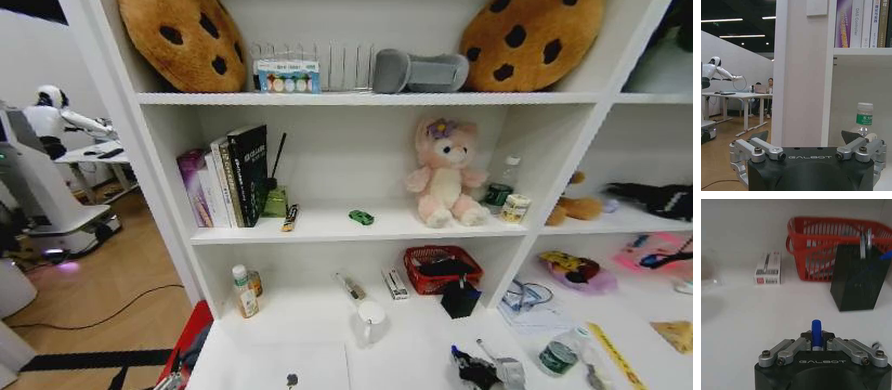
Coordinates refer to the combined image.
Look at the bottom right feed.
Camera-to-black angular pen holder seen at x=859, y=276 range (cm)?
27.9 cm
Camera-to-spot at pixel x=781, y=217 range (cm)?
48.1 cm
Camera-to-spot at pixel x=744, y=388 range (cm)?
20.7 cm
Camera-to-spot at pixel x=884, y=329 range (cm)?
28.6 cm
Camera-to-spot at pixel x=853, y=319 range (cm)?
30.6 cm
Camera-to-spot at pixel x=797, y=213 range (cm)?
47.1 cm
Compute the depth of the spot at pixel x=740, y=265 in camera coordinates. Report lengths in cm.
47.2 cm
